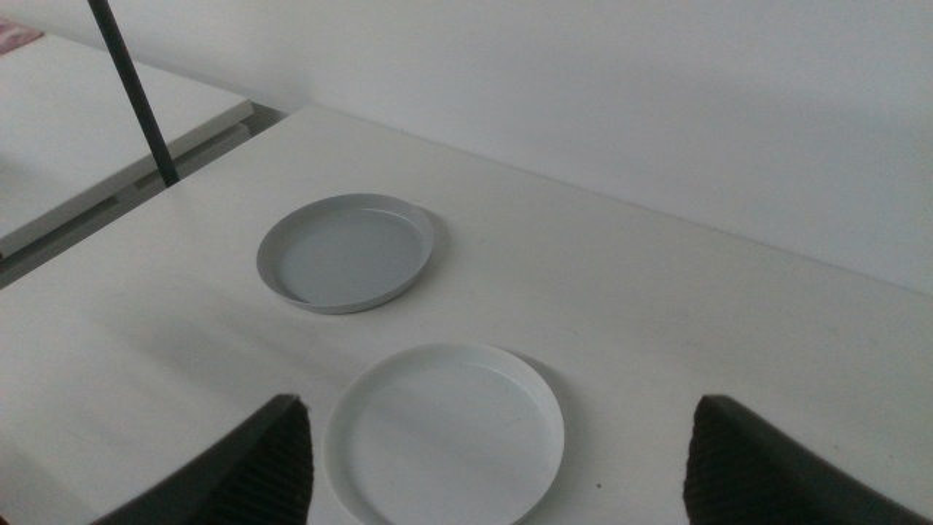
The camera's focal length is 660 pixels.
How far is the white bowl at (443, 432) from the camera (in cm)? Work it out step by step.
Real size ≈ 18.6 cm
Edge pixels: (325, 434), (564, 434)
Apparent size = 564 − 325 = 239 px
Depth = focal length × real size / apparent size = 660 × 18.6 / 239 = 51.4 cm
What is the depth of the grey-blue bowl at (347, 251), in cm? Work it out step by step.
Real size ≈ 18.5 cm
Edge pixels: (257, 254), (432, 254)
Apparent size = 432 − 257 = 175 px
Depth = focal length × real size / apparent size = 660 × 18.5 / 175 = 69.8 cm
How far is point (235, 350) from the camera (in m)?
0.61
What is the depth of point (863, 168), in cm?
57.8
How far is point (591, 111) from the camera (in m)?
0.70
